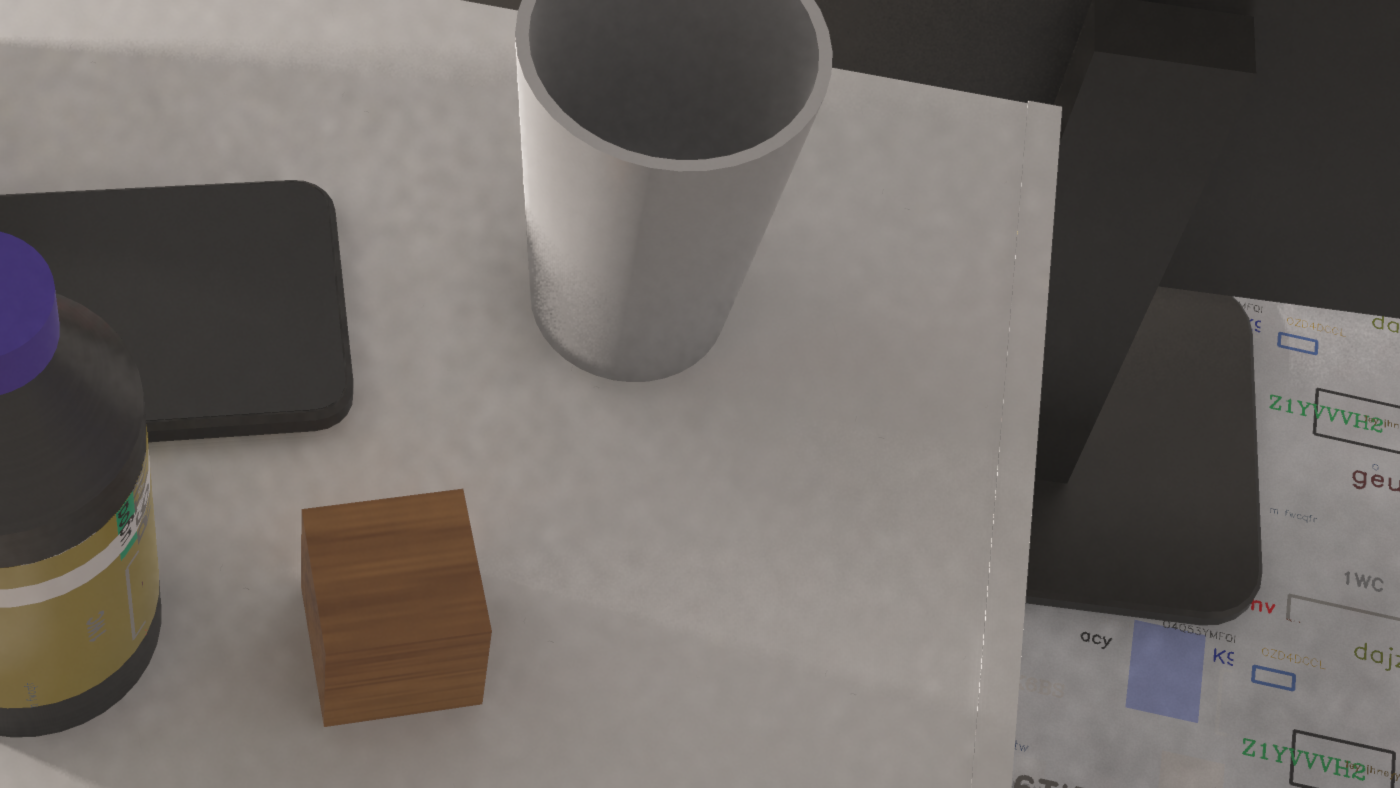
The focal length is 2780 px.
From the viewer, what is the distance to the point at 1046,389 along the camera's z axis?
3.588 feet

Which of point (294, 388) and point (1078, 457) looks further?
point (1078, 457)

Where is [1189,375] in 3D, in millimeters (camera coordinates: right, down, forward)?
(210, -8, 1189)

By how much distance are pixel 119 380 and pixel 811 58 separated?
173mm

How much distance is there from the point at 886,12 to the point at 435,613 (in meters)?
0.412

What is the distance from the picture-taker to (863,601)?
660mm

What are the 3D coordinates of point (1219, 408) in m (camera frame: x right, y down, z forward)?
(0.221, 0.006, 1.181)

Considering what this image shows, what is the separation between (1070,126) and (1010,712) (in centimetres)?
35.4

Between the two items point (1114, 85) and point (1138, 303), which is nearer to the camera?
point (1114, 85)

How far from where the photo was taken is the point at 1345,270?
1.058m

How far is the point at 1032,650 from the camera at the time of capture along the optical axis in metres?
1.119

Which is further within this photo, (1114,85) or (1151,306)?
(1151,306)

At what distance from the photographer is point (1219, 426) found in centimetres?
117.6

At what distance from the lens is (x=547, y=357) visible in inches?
26.99

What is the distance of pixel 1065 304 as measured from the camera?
1.045 m

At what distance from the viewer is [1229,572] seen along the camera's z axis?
1138 millimetres

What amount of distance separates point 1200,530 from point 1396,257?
157 millimetres

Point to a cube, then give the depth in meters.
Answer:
(394, 607), 0.603 meters
